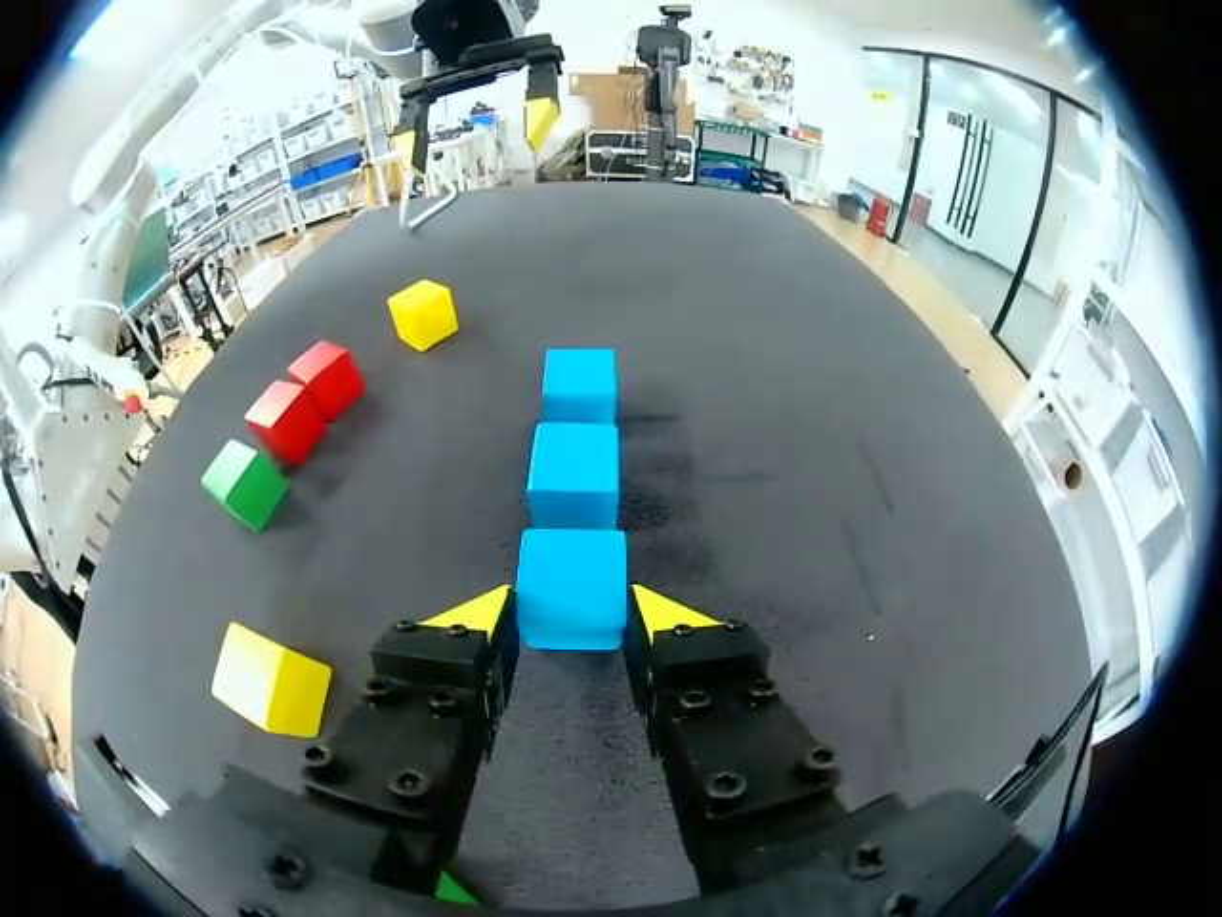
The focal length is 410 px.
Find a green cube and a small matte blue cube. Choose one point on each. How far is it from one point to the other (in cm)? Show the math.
Green cube: pixel (243, 478), depth ≈ 13.4 cm
Small matte blue cube: pixel (569, 572), depth ≈ 10.6 cm
Difference in the image plane ≈ 15.1 cm
Depth difference = 13.4 − 10.6 = 2.8 cm
Total distance = √(difference in the image plane² + depth difference²) = √(15.1² + 2.8²) = 15.4 cm
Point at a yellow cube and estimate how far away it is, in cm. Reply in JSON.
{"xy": [422, 310], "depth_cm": 21.7}
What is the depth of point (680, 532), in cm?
14.9
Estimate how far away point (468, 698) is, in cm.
6.3
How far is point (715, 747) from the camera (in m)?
0.05
